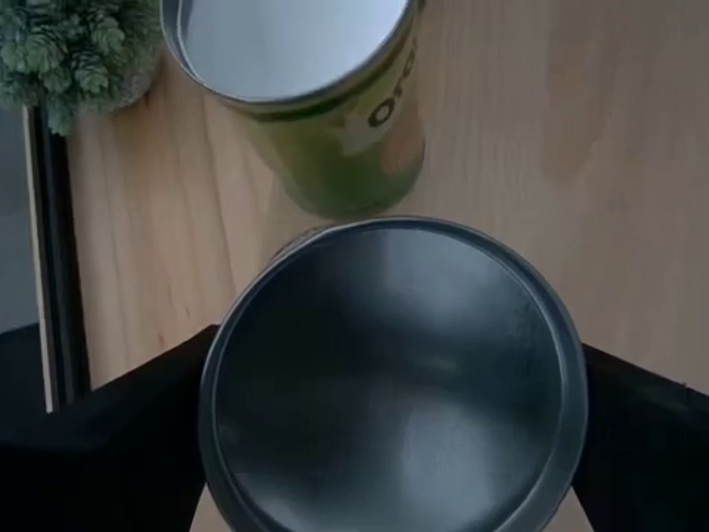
Query: Estimate the extra distance from the camera to the spot at pixel <8, 206> compared with the spot at pixel <328, 383>.
Result: 61.2in
Query: Please verify whether the lens is less than 2in from the grey-topped can at <392, 368>. Reply YES or NO.
Result: NO
Query: Checking: how far is the spot at pixel <660, 342> from my camera right now?
Result: 6.9in
Query: Checking: how far is the spot at pixel <436, 164> from my camera right now?
Result: 8.2in
Query: Depth order question: does the spot at pixel <130, 206> come after the spot at pixel <265, 312> going away from the camera? Reply YES or NO.
Result: YES
Query: I'd like the distance from the camera to the spot at pixel <392, 271>.
Result: 3.7in
